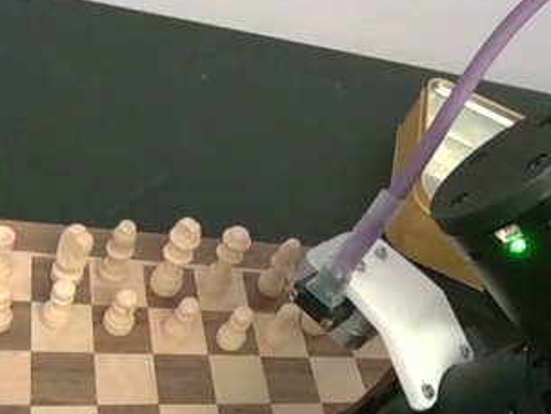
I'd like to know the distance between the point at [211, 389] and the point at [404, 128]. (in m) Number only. 0.348
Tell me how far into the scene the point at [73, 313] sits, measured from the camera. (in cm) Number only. 37.4
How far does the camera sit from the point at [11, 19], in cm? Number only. 56.2
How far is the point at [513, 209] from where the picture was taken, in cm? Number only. 19.7
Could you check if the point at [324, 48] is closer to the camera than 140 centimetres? yep
